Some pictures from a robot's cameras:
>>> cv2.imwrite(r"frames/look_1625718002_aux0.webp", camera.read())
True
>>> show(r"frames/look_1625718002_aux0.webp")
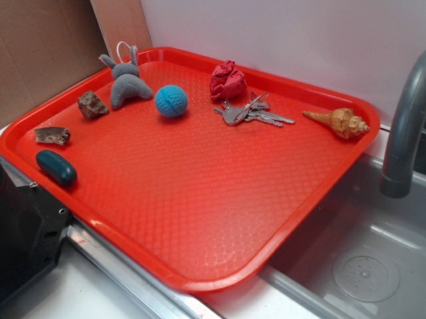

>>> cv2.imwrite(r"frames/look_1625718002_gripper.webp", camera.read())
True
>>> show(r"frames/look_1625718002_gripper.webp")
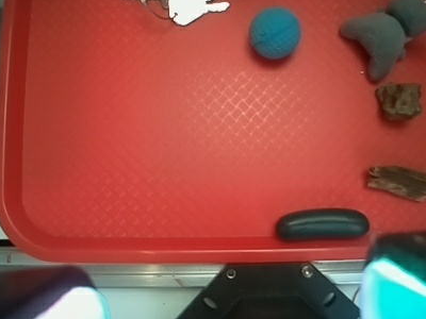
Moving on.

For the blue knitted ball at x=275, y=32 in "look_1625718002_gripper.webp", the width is thirty-nine millimetres.
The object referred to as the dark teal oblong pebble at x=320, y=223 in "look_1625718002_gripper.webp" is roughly seventy-two millimetres long.
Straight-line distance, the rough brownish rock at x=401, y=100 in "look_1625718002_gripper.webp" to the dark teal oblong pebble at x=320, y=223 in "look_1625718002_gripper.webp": one hundred fourteen millimetres.
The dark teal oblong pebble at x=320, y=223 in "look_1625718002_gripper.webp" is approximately twenty-three millimetres in width.
